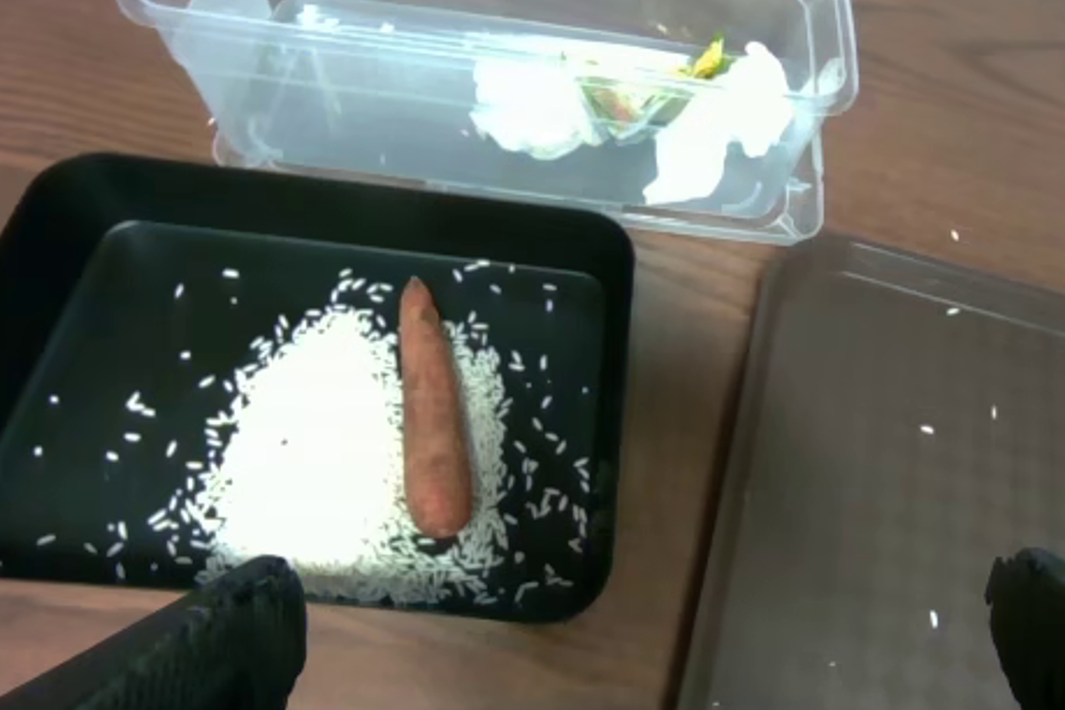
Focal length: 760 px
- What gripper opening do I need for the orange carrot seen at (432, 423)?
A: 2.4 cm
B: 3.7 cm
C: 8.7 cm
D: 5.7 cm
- A
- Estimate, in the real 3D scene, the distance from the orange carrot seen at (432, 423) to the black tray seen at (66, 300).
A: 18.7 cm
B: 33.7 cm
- A
